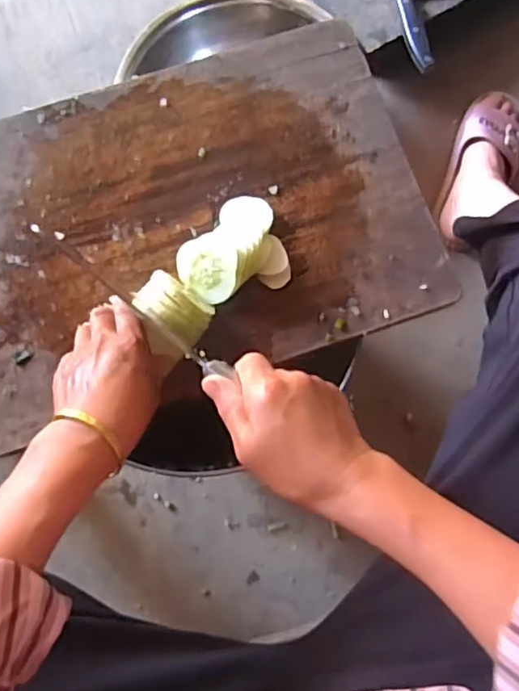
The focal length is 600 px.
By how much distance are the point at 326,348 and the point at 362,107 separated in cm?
24.4

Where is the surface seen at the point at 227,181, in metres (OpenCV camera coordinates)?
(-0.030, -0.160, 0.573)

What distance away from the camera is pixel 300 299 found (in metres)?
0.55

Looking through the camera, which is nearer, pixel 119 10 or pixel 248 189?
pixel 248 189

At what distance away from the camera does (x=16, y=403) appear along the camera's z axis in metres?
0.54

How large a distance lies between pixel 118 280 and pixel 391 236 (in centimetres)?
25.8

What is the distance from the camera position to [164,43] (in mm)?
814

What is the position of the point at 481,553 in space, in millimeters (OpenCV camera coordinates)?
(120, 112, 331)

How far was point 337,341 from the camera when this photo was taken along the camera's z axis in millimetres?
544

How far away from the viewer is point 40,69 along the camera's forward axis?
961mm

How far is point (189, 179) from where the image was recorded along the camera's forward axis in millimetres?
575

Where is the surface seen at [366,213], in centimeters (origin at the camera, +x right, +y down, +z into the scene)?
(10.2, -12.7, 56.4)

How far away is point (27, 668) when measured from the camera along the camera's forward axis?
343 millimetres

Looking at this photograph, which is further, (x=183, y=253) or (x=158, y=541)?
(x=158, y=541)

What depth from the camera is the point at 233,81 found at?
1.936 feet

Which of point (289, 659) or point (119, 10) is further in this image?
point (119, 10)

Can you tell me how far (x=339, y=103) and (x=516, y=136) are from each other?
0.43 meters

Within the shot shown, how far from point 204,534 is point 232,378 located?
0.49 m

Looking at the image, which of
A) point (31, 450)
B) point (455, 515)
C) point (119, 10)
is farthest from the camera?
point (119, 10)

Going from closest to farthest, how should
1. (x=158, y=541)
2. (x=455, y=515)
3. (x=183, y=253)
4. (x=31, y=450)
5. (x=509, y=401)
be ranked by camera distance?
(x=455, y=515)
(x=31, y=450)
(x=509, y=401)
(x=183, y=253)
(x=158, y=541)

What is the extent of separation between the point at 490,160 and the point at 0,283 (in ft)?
2.15

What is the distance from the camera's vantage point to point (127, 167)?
57.6cm

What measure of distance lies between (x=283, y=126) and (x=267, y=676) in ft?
1.56
